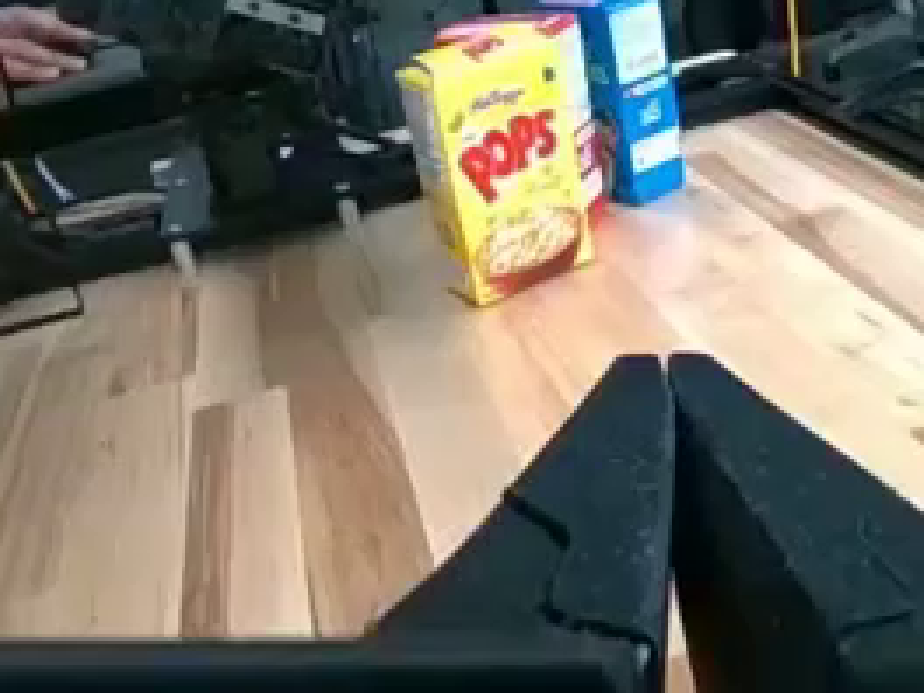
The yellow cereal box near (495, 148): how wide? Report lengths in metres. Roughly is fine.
0.08

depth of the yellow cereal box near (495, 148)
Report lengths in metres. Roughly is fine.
0.58

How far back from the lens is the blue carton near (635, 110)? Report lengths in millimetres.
673

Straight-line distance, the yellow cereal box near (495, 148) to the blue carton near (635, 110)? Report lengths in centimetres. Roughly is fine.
12

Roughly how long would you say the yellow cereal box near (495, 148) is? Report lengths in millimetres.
135

